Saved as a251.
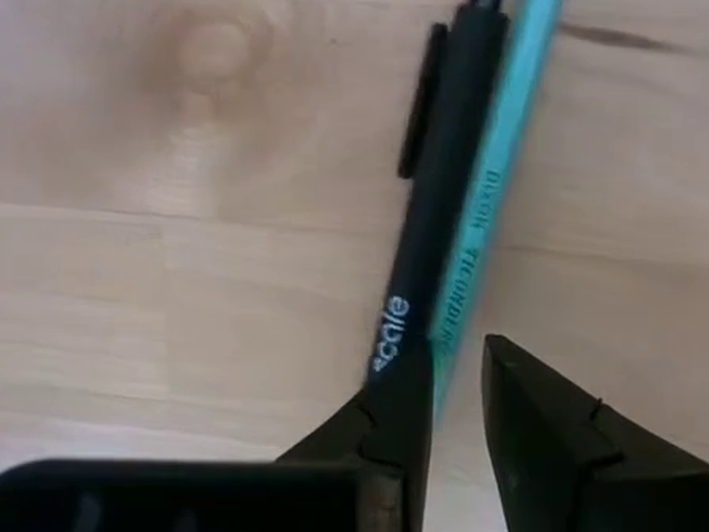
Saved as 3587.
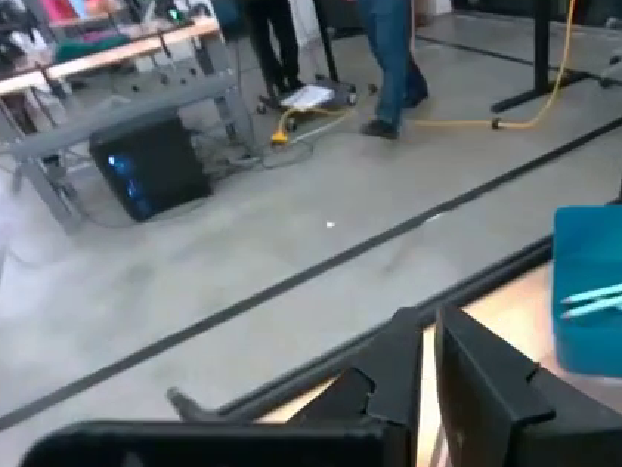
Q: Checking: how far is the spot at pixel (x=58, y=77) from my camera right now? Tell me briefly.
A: 2.592 m from the camera.
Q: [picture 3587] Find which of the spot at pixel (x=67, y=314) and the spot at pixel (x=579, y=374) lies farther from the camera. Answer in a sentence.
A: I'd go with the spot at pixel (x=67, y=314).
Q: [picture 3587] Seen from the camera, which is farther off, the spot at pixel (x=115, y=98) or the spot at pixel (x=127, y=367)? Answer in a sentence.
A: The spot at pixel (x=115, y=98) is the farther one.
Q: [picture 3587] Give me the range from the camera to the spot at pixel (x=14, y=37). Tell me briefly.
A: Estimated at 2.841 m.
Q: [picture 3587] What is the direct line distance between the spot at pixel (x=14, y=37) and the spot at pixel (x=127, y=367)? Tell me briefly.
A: approx 2.032 m
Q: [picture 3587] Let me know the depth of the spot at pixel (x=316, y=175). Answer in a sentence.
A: Its depth is about 2.752 m.
